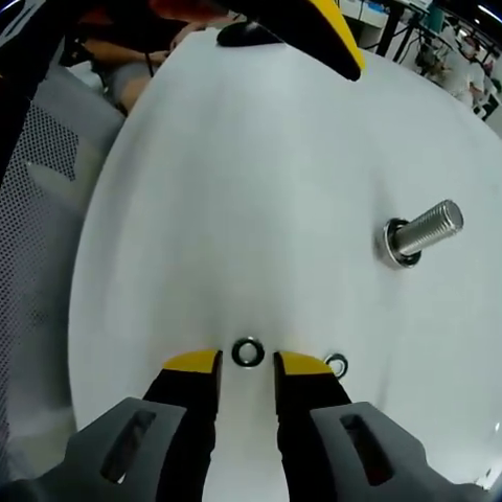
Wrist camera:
> Can you estimate how wide the small washer located at [249, 352] actually is? I need it in metres. A rough figure will do. Answer in JSON.
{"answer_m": 0.02}
> Distance of the small washer located at [249, 352] from the lens? I need it in metres. A rough figure will do. Answer in JSON.
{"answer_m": 0.12}
